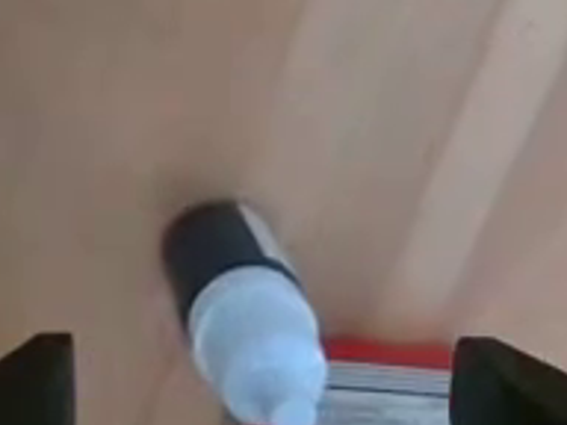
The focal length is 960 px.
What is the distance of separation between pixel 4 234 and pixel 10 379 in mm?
65

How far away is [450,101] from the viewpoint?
16.1 cm

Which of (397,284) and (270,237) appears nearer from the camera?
(270,237)

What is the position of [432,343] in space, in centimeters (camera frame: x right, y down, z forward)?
(2.7, 2.4, 18.1)

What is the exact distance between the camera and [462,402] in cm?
10.7

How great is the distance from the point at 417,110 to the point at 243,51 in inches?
1.24

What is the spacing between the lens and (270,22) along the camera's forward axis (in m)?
0.15

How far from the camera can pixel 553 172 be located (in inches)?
6.79

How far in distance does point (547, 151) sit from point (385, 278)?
0.115ft

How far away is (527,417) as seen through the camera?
0.296 feet

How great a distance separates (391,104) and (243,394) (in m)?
0.06

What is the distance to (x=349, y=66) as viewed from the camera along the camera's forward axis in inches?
6.06

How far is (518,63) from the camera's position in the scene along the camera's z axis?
0.16 meters

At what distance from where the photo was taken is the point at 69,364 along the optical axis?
9.8 cm

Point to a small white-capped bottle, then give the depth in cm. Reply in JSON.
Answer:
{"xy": [237, 299], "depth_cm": 13.1}

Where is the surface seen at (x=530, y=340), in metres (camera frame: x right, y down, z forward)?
(0.046, 0.024, 0.187)
